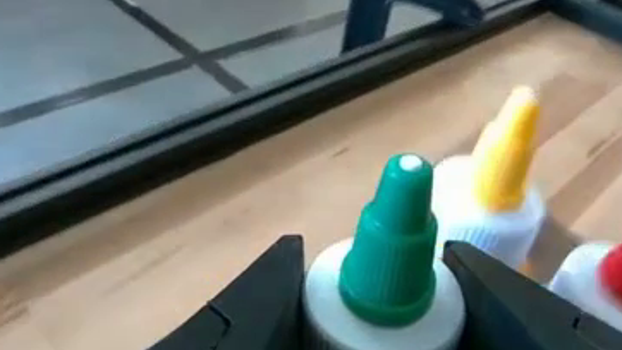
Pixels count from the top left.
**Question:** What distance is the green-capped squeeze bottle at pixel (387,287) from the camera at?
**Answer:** Close to 8.0 cm.

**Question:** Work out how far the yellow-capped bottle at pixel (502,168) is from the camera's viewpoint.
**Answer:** Estimated at 12.2 cm.

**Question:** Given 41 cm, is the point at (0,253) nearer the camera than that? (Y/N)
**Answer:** Y.

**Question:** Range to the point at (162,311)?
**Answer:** Around 20.8 cm.

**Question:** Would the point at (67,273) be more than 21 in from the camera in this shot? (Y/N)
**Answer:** N.

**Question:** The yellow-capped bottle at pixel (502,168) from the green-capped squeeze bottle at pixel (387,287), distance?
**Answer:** Straight line: 5.5 cm.

